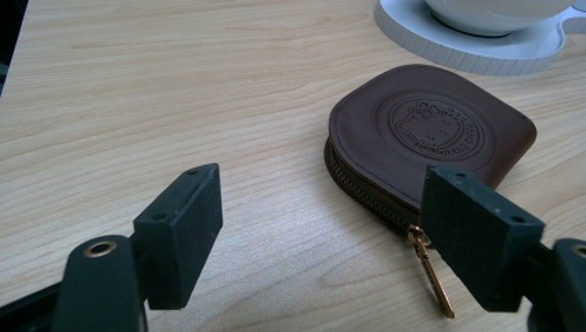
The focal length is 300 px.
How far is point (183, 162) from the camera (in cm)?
16.2
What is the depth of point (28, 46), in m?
0.219
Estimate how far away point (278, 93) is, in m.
0.207
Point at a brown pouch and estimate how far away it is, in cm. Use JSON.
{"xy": [418, 121], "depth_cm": 15.8}
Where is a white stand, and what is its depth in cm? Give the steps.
Pixel: (520, 53)
Edges: (388, 34), (563, 42)
Size in the image = √((563 − 388)² + (42 − 34)²) = 175 px
Actual size ≈ 15.2 cm
Distance from the camera = focal length × actual size ÷ size in the image = 300 × 15.2 ÷ 175 = 26.1 cm
